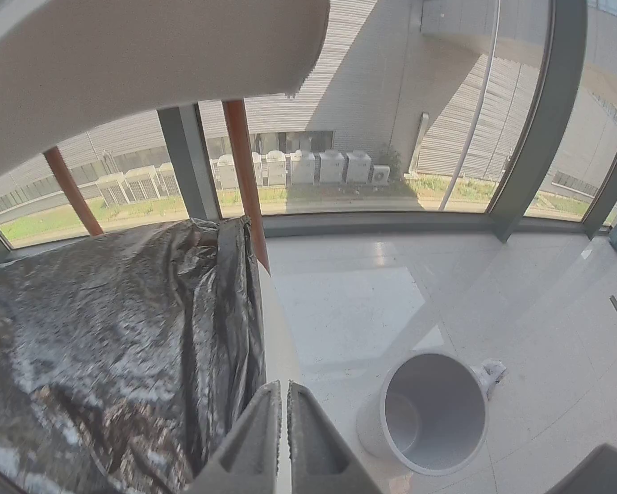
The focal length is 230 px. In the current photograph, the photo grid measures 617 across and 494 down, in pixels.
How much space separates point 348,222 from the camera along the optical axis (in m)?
0.97

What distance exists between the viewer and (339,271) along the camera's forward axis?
852 millimetres

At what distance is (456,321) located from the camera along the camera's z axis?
2.370 ft

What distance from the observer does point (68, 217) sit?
29.85 inches

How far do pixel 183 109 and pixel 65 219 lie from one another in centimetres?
88.2

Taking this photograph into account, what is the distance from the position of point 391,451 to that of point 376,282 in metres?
0.60

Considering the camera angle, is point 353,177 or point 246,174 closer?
point 246,174

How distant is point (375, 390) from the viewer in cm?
55.4

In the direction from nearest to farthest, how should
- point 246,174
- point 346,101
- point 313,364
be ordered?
point 246,174, point 313,364, point 346,101

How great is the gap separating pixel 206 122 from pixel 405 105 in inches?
27.72

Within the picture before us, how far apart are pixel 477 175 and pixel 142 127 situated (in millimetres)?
1400

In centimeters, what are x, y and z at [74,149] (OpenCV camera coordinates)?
(-87.5, -40.4, 59.0)

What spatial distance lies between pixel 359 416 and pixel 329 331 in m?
0.26

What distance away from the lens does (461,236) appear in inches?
41.71

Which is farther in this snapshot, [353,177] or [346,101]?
[353,177]

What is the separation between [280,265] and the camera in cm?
85.5

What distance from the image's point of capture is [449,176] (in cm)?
96.7

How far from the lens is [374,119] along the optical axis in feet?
2.58

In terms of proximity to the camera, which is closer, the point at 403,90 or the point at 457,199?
the point at 403,90

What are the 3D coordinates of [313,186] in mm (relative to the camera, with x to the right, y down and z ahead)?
(23, -244, 929)

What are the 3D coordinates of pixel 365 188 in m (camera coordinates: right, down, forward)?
(0.241, -0.243, 0.965)

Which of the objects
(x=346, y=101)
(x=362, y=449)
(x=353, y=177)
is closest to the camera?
(x=362, y=449)

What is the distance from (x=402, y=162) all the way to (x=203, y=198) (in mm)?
775
